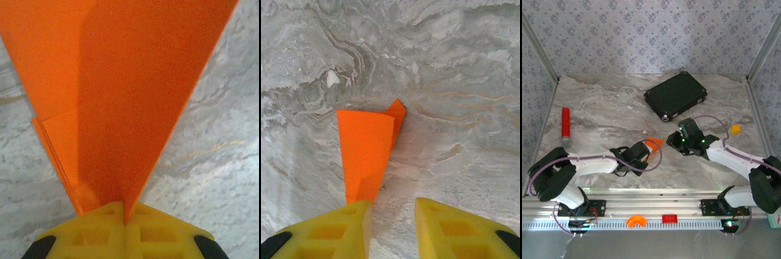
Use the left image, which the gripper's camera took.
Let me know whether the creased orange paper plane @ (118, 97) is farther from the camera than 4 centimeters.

Yes

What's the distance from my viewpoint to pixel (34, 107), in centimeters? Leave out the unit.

8.9

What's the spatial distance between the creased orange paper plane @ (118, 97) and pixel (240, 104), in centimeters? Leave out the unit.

5.2

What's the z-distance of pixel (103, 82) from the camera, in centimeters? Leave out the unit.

9.1

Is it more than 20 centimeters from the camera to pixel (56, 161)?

No

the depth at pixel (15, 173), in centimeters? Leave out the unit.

9.2

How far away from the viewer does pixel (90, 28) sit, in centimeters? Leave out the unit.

8.8

